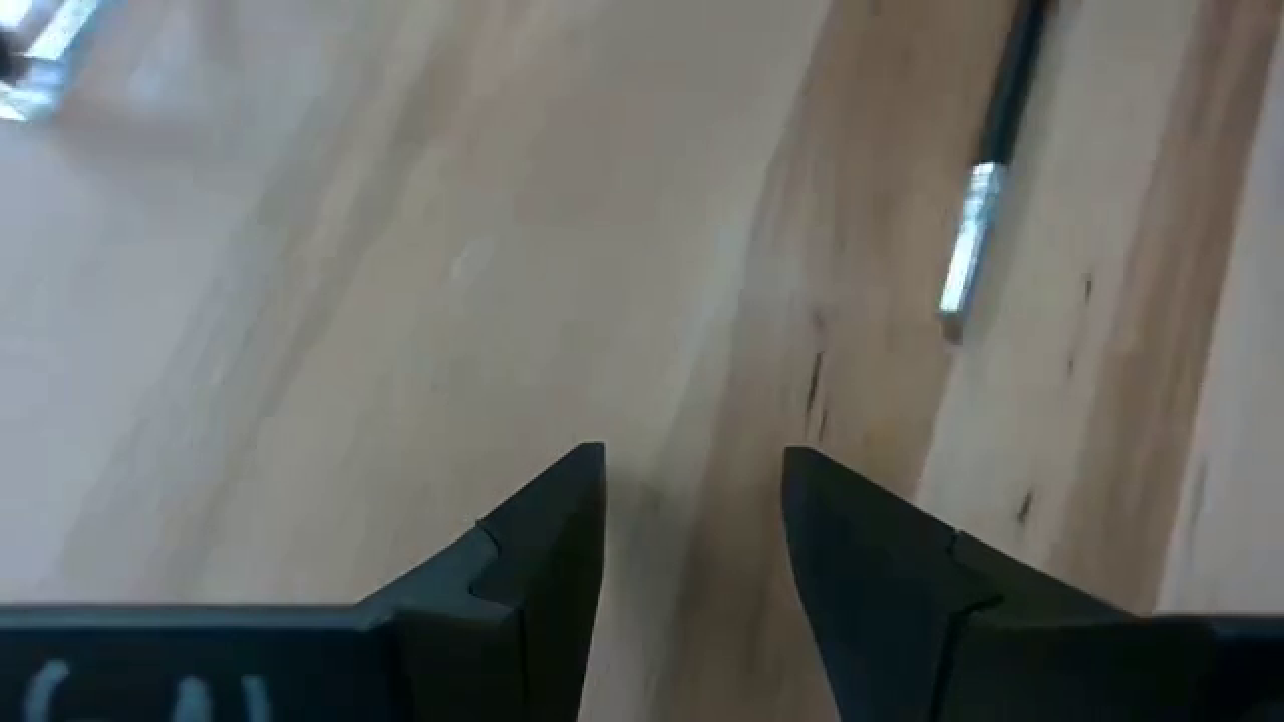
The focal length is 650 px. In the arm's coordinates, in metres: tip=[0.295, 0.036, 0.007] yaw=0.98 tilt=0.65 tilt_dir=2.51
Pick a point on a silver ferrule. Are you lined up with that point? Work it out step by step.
Silver ferrule: pixel (970, 237)
Spot straight below the gripper: (702, 485)
Offset right in the image ≈ 0.054 m
Offset up in the image ≈ 0.047 m
Image right, in the arm's axes = (cos(yaw), sin(yaw)) = (cos(0.98), sin(0.98)) = (0.557, 0.830)
Image up, in the arm's axes = (-sin(yaw), cos(yaw)) = (-0.830, 0.557)
Move = offset right × image right + offset up × image up = 0.054 × (0.557, 0.830) + 0.047 × (-0.830, 0.557) = (-0.009, 0.071) m
New position = tip + move = (0.295, 0.036) + (-0.009, 0.071) = (0.286, 0.107) m
Distance to move = √((-0.009)² + 0.071²) = 0.072 m
Lined up (within 0.02 m)? 0.072 ≥ 0.02, so no
